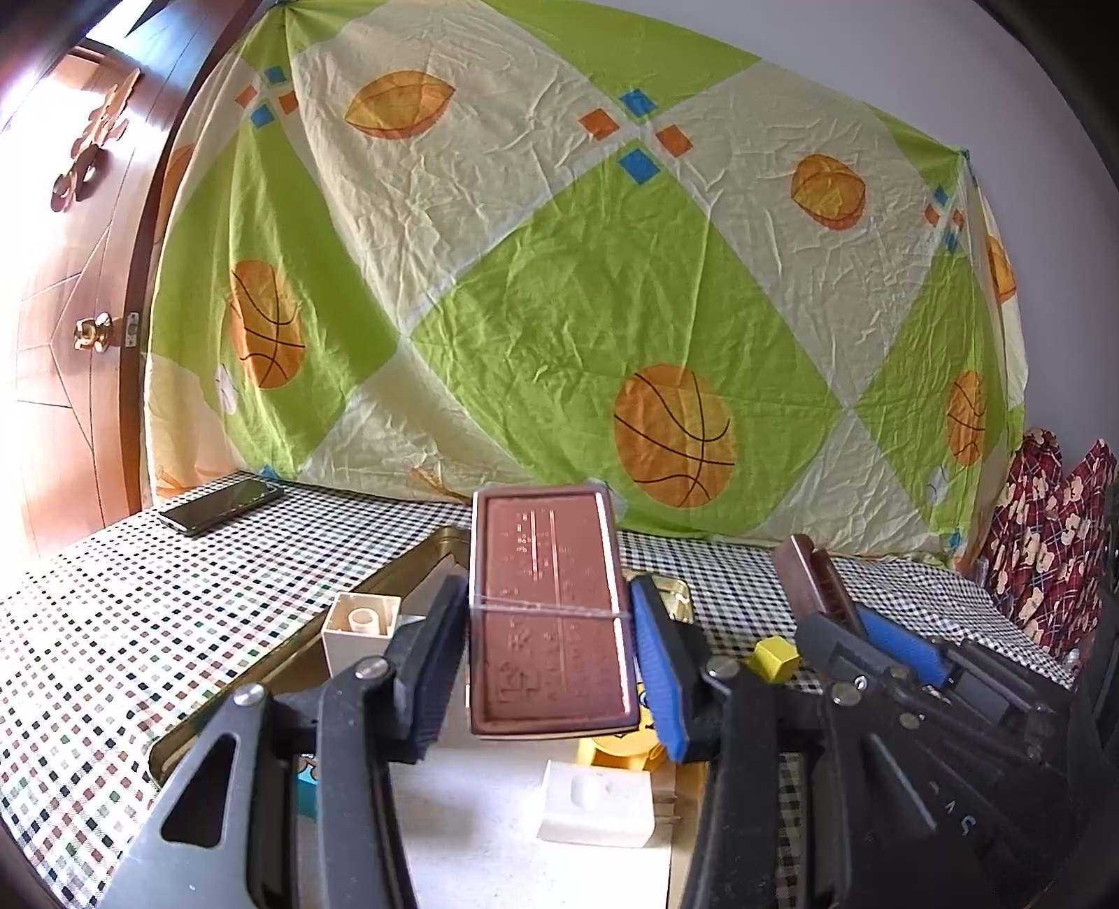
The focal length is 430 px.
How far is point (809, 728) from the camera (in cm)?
6.1
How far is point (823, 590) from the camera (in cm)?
13.6
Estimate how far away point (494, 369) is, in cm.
44.6
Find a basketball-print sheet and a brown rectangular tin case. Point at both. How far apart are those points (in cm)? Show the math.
Basketball-print sheet: pixel (468, 244), depth ≈ 40.3 cm
Brown rectangular tin case: pixel (553, 670), depth ≈ 9.8 cm
Offset across the image ≈ 30.9 cm
Depth offset = 40.3 - 9.8 = 30.5 cm
Total distance = √(offset across the image² + depth offset²) = √(30.9² + 30.5²) = 43.4 cm
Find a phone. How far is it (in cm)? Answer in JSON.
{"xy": [211, 509], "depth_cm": 35.7}
